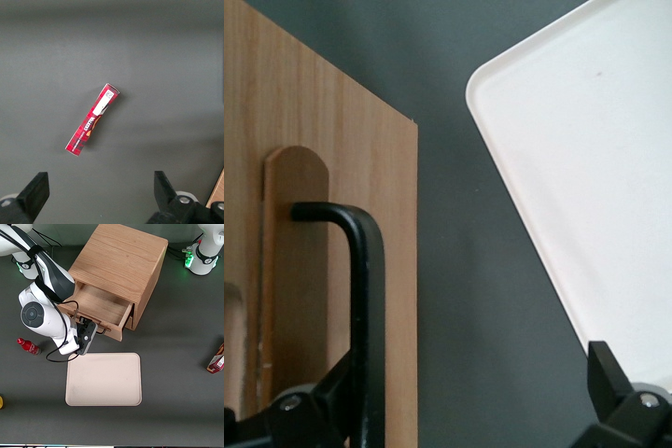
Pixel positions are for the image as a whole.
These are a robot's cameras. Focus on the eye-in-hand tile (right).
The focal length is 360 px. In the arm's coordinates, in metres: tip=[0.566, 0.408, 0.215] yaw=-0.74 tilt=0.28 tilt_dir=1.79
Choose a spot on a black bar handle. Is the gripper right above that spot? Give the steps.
Black bar handle: at (364, 308)
Where the gripper would land: (544, 281)
Error right in the picture ~ -0.027 m
Error up in the picture ~ 0.024 m (as if seen from straight overhead; perspective puts the point's pixel below the landing spot)
Picture right, in the arm's axes = (cos(yaw), sin(yaw)) = (cos(-0.74), sin(-0.74)) = (0.738, -0.674)
Picture up, in the arm's axes = (-sin(yaw), cos(yaw)) = (0.674, 0.738)
Move = error right * picture right + error up * picture up = -0.027 * (0.738, -0.674) + 0.024 * (0.674, 0.738) = (-0.004, 0.036) m
New position = tip + move = (0.566, 0.408) + (-0.004, 0.036) = (0.562, 0.444) m
Distance to move = sqrt((-0.004)**2 + 0.036**2) = 0.036 m
Lined up (within 0.02 m)? 0.036 >= 0.02, so no
